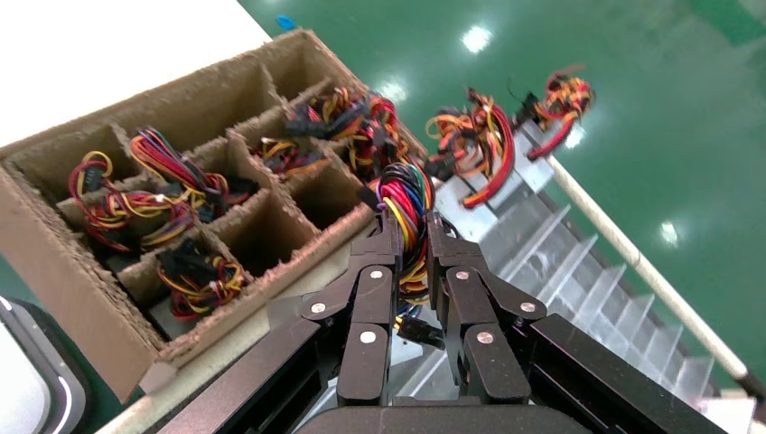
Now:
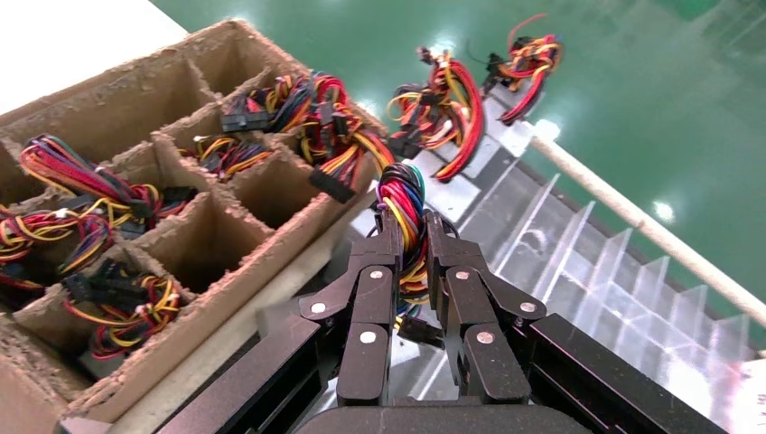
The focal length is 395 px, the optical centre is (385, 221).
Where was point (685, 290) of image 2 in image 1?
[665, 328]
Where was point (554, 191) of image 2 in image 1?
[564, 220]
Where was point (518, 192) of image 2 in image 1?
[530, 214]
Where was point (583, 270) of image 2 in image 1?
[577, 296]
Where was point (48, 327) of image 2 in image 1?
[136, 286]
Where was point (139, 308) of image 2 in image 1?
[212, 284]
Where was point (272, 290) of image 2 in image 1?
[311, 279]
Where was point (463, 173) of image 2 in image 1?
[487, 203]
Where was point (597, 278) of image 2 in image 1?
[587, 304]
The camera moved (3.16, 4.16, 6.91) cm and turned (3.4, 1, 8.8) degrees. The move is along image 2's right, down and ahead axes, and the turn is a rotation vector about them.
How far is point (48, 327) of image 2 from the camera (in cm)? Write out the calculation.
In image 1: (136, 286)
Lens distortion: small
Without the rotation = (136, 286) rotated by (-3.4, -1, -8.8) degrees = (138, 350)
Disparity in x = 138 − 48 = 90 px
Pixels from centre = 138 − 385 = -247 px
Depth = (focal length × move right − pixels from centre × move ahead) / disparity = (395 × 3.16 − (-247) × 6.91) / 90 = (1248.2 − (-1706.77)) / 90 = 2954.97 / 90 = 32.8 cm
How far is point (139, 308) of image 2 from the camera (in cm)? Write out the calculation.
In image 1: (212, 284)
Lens distortion: small
Without the rotation = (212, 284) rotated by (-3.4, -1, -8.8) degrees = (215, 336)
Disparity in x = 215 − 139 = 76 px
Pixels from centre = 215 − 385 = -170 px
Depth = (focal length × move right − pixels from centre × move ahead) / disparity = (395 × 3.16 − (-170) × 6.91) / 76 = (1248.2 − (-1174.7)) / 76 = 2422.9 / 76 = 31.9 cm
